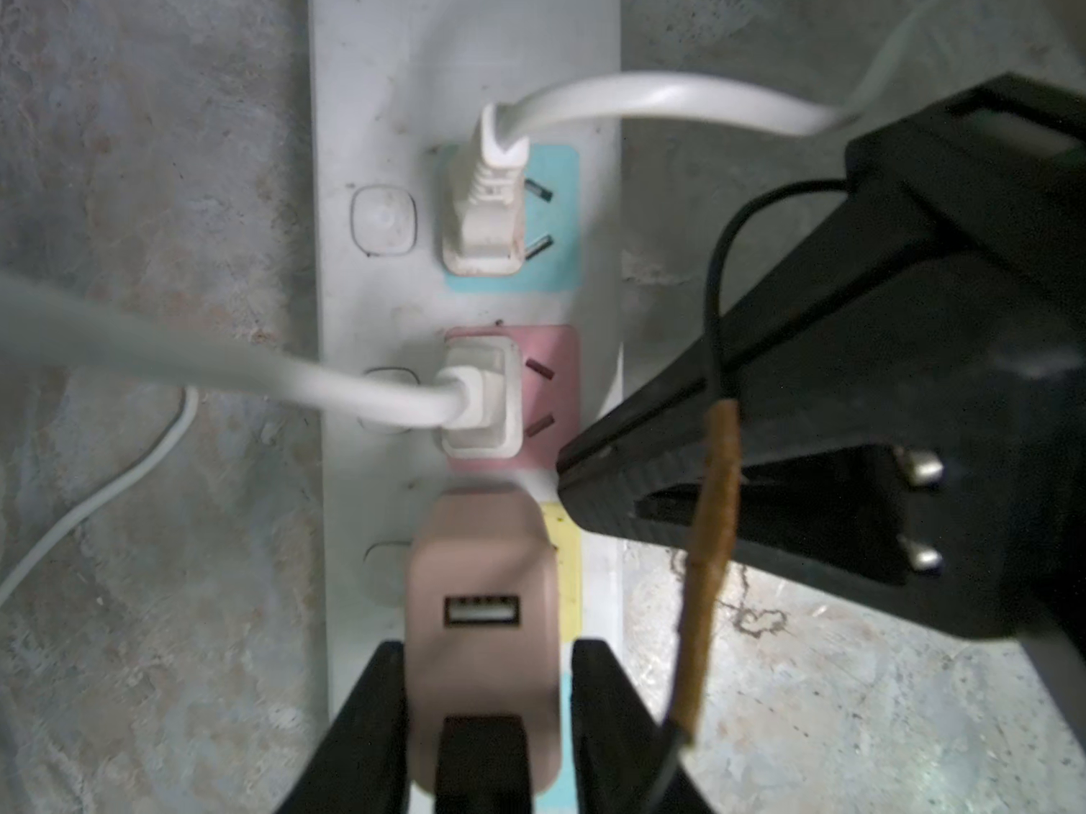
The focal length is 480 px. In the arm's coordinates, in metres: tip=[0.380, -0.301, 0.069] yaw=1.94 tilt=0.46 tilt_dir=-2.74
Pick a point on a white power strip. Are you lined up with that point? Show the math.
White power strip: pixel (393, 101)
Spot straight below the gripper: (494, 659)
Error right in the image ~ -0.025 m
Error up in the image ~ 0.116 m
Image right, in the arm's axes = (cos(yaw), sin(yaw)) = (cos(1.94), sin(1.94)) = (-0.361, 0.933)
Image up, in the arm's axes = (-sin(yaw), cos(yaw)) = (-0.933, -0.361)
Move = error right * image right + error up * image up = -0.025 * (-0.361, 0.933) + 0.116 * (-0.933, -0.361) = (-0.099, -0.065) m
New position = tip + move = (0.380, -0.301) + (-0.099, -0.065) = (0.281, -0.366) m
Distance to move = sqrt((-0.099)**2 + (-0.065)**2) = 0.118 m
Lined up (within 0.02 m)? 0.118 >= 0.02, so no
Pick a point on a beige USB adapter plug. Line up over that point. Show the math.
Beige USB adapter plug: pixel (482, 548)
Spot straight below the gripper: (494, 659)
Error right in the image ~ -0.001 m
Error up in the image ~ 0.025 m
Image right, in the arm's axes = (cos(yaw), sin(yaw)) = (cos(1.94), sin(1.94)) = (-0.361, 0.933)
Image up, in the arm's axes = (-sin(yaw), cos(yaw)) = (-0.933, -0.361)
Move = error right * image right + error up * image up = -0.001 * (-0.361, 0.933) + 0.025 * (-0.933, -0.361) = (-0.023, -0.010) m
New position = tip + move = (0.380, -0.301) + (-0.023, -0.010) = (0.357, -0.311) m
Distance to move = sqrt((-0.023)**2 + (-0.010)**2) = 0.025 m
Lined up already (within 0.02 m)? 0.025 >= 0.02, so no
